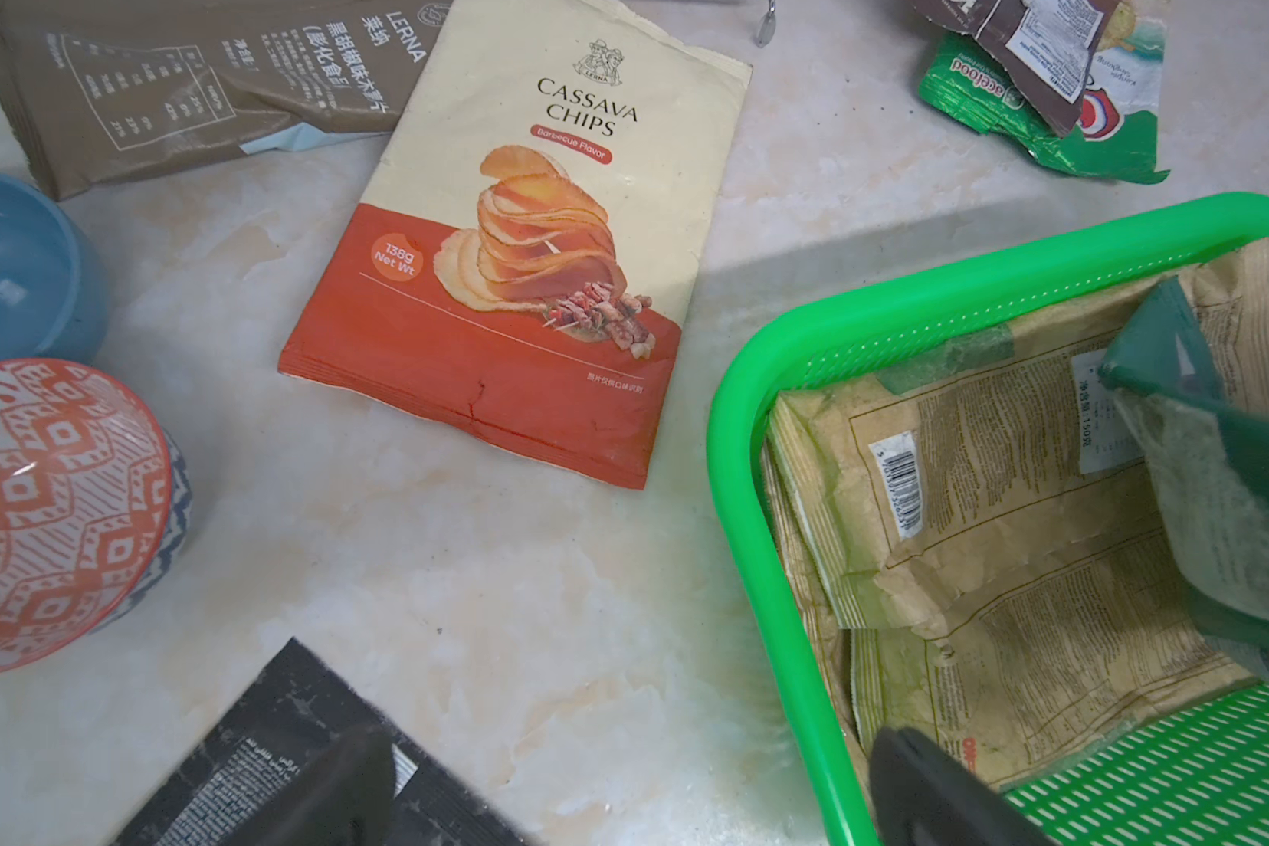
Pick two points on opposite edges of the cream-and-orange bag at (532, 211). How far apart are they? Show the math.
Physical size ≈ 18.7 cm
Opposite edges: (382, 159), (697, 268)
Size in the image = √((697 − 382)² + (268 − 159)²) = 333 px
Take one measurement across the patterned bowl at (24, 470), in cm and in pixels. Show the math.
Physical size ≈ 11.3 cm
Opposite edges: (26, 359), (26, 663)
Size in the image = 663 − 359 = 304 px
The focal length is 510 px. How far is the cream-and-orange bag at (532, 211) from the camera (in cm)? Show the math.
Depth = focal length × physical size ÷ size in the image = 510 × 18.7 ÷ 333 = 28.6 cm
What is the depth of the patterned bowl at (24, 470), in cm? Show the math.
Depth = focal length × physical size ÷ size in the image = 510 × 11.3 ÷ 304 = 19.0 cm
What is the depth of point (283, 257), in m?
0.29
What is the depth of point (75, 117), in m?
0.26
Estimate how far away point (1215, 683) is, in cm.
25.6
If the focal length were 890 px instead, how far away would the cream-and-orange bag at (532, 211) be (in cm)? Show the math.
Depth = focal length × physical size ÷ size in the image = 890 × 18.7 ÷ 333 = 50.0 cm
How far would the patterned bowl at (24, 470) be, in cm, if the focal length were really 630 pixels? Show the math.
Depth = focal length × physical size ÷ size in the image = 630 × 11.3 ÷ 304 = 23.4 cm
